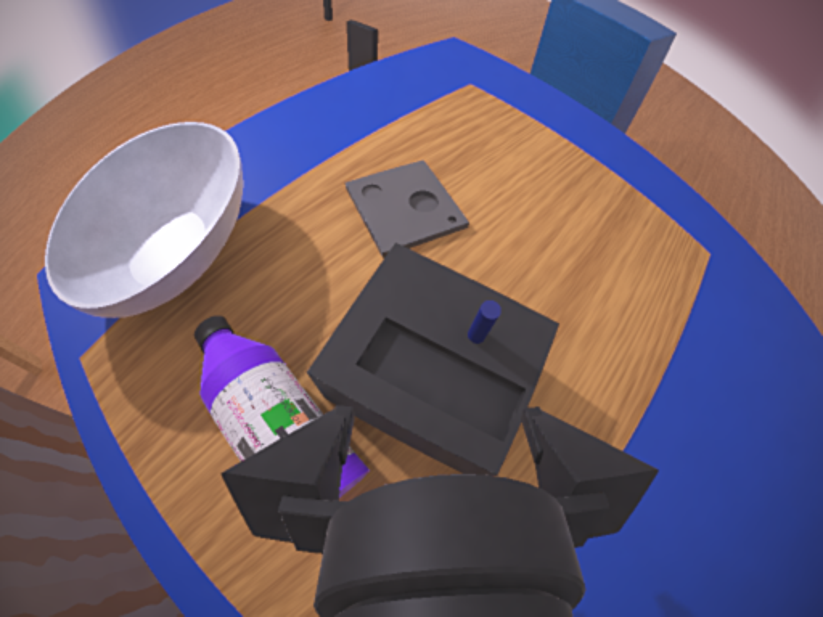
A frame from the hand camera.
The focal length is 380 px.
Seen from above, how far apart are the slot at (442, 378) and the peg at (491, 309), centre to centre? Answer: 36 mm
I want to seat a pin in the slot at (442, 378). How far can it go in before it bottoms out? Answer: 9 mm
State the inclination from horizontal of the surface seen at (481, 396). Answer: 0°
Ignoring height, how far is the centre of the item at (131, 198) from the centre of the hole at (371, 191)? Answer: 225 mm
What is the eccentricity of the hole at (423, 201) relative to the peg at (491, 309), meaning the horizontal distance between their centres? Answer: 170 mm
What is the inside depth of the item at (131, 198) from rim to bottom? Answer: 76 mm
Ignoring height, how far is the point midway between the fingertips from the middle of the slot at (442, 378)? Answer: 38 mm
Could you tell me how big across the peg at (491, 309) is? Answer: 12 mm
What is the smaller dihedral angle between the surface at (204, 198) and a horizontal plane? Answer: 33°
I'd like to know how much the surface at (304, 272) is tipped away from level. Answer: 0°
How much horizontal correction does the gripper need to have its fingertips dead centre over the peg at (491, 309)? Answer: 74 mm
